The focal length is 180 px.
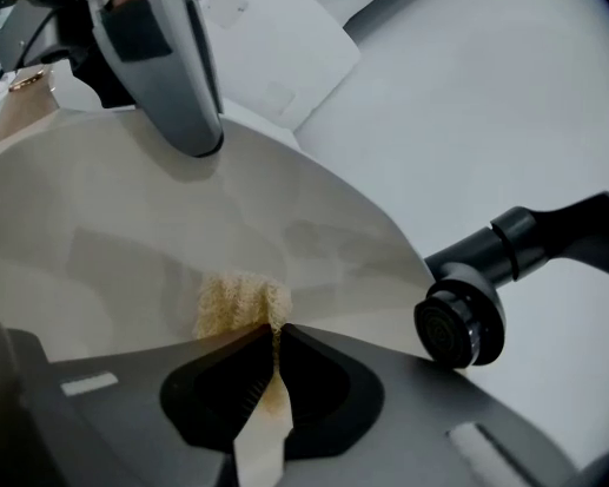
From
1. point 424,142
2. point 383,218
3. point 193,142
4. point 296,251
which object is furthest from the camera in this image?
point 424,142

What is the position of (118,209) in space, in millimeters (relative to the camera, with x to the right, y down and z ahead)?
(-109, -20, 71)

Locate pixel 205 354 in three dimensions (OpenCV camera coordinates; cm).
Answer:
(-4.2, 4.9, 6.3)

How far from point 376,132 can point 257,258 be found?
27.0cm

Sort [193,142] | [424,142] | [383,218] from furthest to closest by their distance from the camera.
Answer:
[424,142] → [383,218] → [193,142]

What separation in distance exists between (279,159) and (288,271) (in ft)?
0.25

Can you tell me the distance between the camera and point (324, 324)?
0.422ft

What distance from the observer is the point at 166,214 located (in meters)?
0.09

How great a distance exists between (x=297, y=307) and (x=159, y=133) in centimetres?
14.5

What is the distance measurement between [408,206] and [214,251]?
22.6 cm

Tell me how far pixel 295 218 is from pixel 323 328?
0.275 feet

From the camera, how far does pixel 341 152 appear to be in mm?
291

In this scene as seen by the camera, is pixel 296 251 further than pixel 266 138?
Yes

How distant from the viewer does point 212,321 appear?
0.359ft

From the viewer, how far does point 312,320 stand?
13.0 centimetres

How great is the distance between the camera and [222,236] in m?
0.11

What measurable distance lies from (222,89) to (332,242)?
35.1cm

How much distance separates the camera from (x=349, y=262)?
12.2 centimetres

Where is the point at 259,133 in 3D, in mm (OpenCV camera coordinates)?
(-23, -60, 85)

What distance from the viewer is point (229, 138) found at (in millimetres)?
84

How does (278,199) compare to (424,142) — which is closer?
(278,199)

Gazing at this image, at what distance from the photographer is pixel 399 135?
0.740 feet

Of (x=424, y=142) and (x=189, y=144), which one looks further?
(x=424, y=142)
